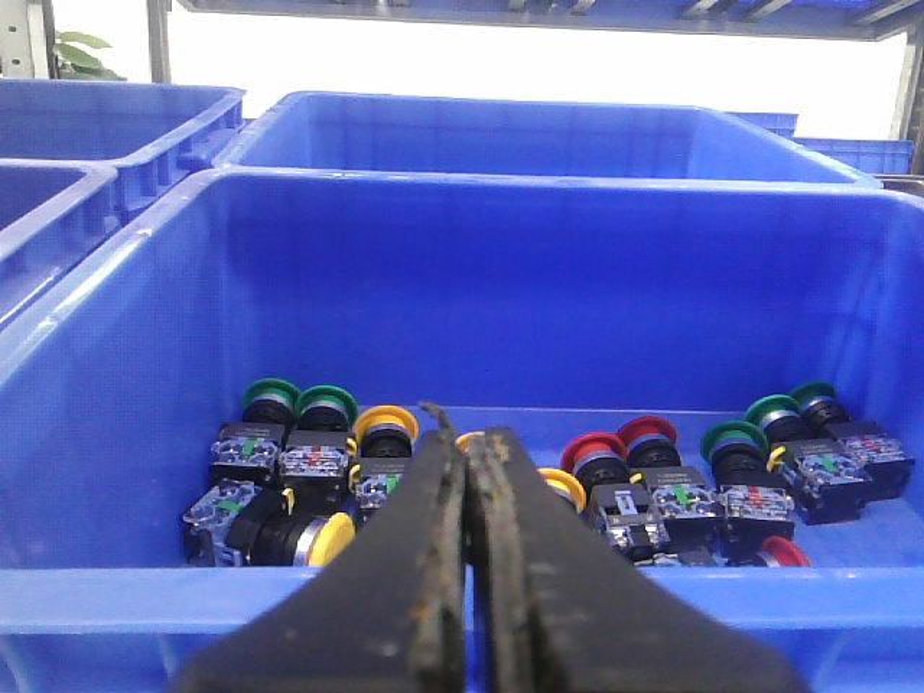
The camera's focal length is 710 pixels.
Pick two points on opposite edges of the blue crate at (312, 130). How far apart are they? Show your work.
Physical size ≈ 42.0 cm
Edge pixels: (247, 127), (802, 149)
Apparent size = √((802 − 247)² + (149 − 127)²) = 555 px
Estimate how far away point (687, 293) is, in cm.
45.0
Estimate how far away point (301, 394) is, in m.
0.432
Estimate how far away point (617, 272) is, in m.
0.441
